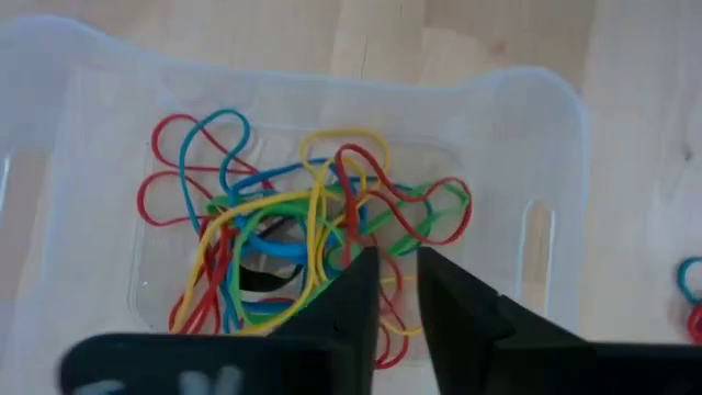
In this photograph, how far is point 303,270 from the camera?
16.5 cm

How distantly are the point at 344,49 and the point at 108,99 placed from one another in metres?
0.13

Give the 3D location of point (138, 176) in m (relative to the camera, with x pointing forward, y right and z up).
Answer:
(0.188, -0.115, 0.014)

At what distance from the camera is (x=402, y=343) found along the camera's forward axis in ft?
0.61

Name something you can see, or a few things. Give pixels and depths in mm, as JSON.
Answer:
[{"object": "bin", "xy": [554, 144], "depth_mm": 194}]

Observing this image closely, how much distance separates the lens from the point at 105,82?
19.1 cm

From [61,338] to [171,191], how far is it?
96 mm

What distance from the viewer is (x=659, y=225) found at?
19.3 centimetres

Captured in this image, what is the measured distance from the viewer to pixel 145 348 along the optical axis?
3.5 centimetres

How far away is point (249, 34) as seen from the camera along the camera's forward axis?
194mm

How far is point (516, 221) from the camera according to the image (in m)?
0.19

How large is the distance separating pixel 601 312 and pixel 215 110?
0.24m

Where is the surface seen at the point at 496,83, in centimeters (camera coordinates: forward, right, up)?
(19.6, 7.9, 6.5)

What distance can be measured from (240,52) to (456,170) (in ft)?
0.44

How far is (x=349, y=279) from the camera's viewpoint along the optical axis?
0.08 m
